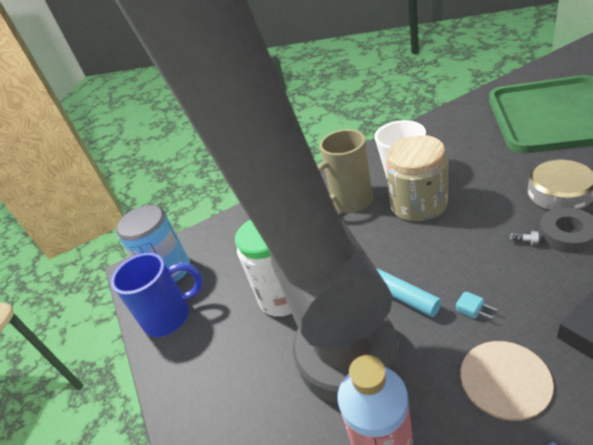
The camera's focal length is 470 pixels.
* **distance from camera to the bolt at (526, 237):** 0.628 meters
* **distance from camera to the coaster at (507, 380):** 0.501 meters
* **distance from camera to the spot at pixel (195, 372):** 0.597 meters
